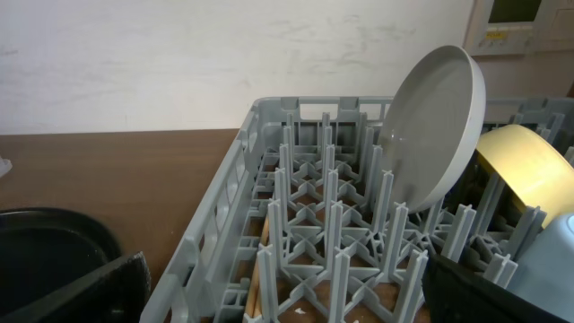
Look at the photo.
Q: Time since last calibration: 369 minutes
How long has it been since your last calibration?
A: 369 minutes
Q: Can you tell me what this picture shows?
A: It shows a grey plastic dish rack holding a white plate and some yellow and light blue dishware, on a brown surface against a white wall.
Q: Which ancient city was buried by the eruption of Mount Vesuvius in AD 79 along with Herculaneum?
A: Pompeii
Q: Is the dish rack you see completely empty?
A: No, there is dishware in it.
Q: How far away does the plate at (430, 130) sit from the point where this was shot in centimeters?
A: 32.3
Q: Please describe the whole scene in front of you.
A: A grey dish rack with rows of upright prongs stands on a brown surface, holding a white plate, a yellow piece of dishware and a light blue one. A round black item lies to the left, and dark gripper fingers show at the bottom edges. Behind everything is a white wall with part of a panel with a dark screen at the top right.
